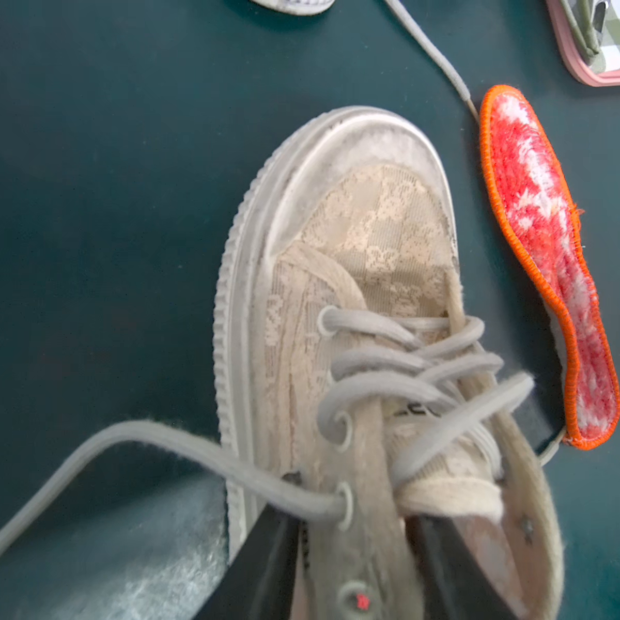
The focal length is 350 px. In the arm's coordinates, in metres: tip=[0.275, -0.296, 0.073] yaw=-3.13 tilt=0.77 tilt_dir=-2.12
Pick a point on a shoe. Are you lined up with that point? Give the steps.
Shoe: pixel (361, 394)
Going straight down, the gripper lands at: (291, 450)
Offset right in the picture ~ -0.007 m (measured in the arm's xy plane; from this camera angle, the point appears right of the landing spot)
Offset up in the picture ~ 0.028 m
Picture right, in the arm's axes = (cos(yaw), sin(yaw)) = (cos(-3.13), sin(-3.13)) = (-1.000, -0.012)
Picture up, in the arm's axes = (-sin(yaw), cos(yaw)) = (0.012, -1.000)
Move = offset right * picture right + offset up * picture up = -0.007 * (-1.000, -0.012) + 0.028 * (0.012, -1.000) = (0.007, -0.028) m
Goal = tip + move = (0.275, -0.296) + (0.007, -0.028) = (0.282, -0.324) m
Distance to move = sqrt(0.007**2 + (-0.028)**2) = 0.029 m
Lined up (within 0.02 m)? 0.029 >= 0.02, so no
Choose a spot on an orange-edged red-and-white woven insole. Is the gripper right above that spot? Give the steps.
Orange-edged red-and-white woven insole: pixel (533, 205)
Going straight down, the gripper lands at: (291, 450)
Offset right in the picture ~ 0.152 m
Offset up in the picture ~ 0.129 m
Picture right, in the arm's axes = (cos(yaw), sin(yaw)) = (cos(-3.13), sin(-3.13)) = (-1.000, -0.012)
Picture up, in the arm's axes = (-sin(yaw), cos(yaw)) = (0.012, -1.000)
Move = offset right * picture right + offset up * picture up = 0.152 * (-1.000, -0.012) + 0.129 * (0.012, -1.000) = (-0.150, -0.131) m
Goal = tip + move = (0.275, -0.296) + (-0.150, -0.131) = (0.125, -0.427) m
Distance to move = sqrt((-0.150)**2 + (-0.131)**2) = 0.199 m
Lined up (within 0.02 m)? 0.199 >= 0.02, so no
